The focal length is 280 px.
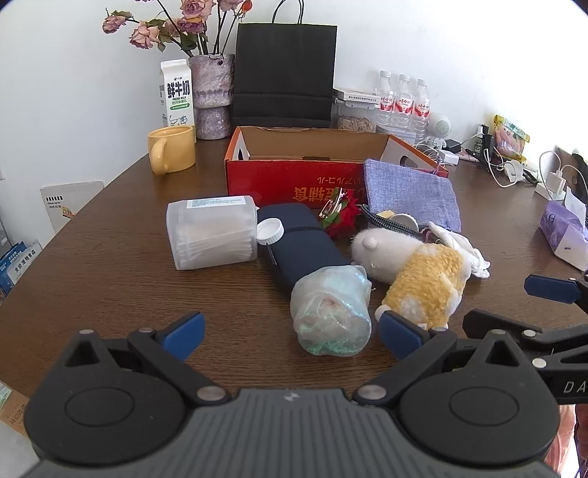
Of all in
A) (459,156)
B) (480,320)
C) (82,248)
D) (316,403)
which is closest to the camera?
(316,403)

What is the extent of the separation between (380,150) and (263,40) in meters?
0.407

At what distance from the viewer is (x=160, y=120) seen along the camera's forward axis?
0.747 meters

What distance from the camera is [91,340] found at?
72 millimetres

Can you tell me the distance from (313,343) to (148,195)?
0.374m

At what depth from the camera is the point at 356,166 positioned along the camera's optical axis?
346mm

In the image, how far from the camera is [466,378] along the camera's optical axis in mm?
56

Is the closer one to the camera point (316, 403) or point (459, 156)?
point (316, 403)

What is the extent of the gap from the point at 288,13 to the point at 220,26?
0.219m

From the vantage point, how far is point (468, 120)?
73.7 centimetres

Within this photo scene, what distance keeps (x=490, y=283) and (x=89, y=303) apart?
448mm

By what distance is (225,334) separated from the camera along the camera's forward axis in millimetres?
209

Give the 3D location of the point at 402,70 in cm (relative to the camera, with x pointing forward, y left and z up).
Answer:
(66.4, -33.6, 53.4)

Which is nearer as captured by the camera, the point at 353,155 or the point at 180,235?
the point at 180,235

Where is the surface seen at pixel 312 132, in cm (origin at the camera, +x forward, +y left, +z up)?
(52.9, -4.1, 23.2)

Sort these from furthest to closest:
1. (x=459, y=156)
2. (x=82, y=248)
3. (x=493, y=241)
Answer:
(x=459, y=156) > (x=493, y=241) > (x=82, y=248)

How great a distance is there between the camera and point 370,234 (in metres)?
0.261

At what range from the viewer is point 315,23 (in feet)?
1.943

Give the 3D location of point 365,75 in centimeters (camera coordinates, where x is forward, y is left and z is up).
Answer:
(68.3, -21.4, 50.4)

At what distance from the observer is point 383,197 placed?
34.5cm

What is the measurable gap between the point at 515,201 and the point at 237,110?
2.476 feet

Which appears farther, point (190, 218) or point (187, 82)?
point (187, 82)

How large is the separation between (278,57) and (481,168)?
0.685 metres
